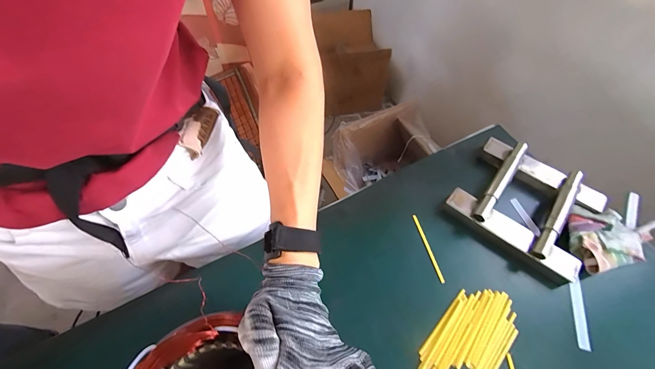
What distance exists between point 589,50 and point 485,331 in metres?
0.88

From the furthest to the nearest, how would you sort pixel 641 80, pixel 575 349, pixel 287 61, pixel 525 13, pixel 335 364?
pixel 525 13
pixel 641 80
pixel 575 349
pixel 287 61
pixel 335 364

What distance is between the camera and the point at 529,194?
0.52 meters

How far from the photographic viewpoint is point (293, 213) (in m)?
0.30

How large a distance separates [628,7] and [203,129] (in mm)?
998

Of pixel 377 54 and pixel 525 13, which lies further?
pixel 377 54

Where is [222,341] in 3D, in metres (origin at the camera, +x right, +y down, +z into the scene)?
(-0.091, 0.136, 0.261)

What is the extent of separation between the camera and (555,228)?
1.419 ft

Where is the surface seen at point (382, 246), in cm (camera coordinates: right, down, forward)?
(8.5, 9.5, 46.1)

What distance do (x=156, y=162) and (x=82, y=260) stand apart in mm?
201

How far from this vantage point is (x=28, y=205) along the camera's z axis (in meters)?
0.28

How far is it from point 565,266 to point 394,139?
30.41 inches

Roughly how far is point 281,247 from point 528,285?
38.6cm

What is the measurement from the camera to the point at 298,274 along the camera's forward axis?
280 millimetres

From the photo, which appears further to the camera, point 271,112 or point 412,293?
point 412,293

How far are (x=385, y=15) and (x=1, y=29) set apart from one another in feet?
5.10

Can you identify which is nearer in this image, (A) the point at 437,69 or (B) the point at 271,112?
(B) the point at 271,112

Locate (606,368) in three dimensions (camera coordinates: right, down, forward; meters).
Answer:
(0.356, 0.234, 0.384)

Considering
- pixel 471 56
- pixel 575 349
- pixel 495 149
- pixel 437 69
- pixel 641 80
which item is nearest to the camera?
pixel 575 349

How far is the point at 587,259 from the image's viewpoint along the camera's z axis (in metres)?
0.44

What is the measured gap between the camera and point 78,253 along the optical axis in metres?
0.37

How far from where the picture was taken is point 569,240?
0.45 metres

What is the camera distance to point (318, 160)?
0.32m
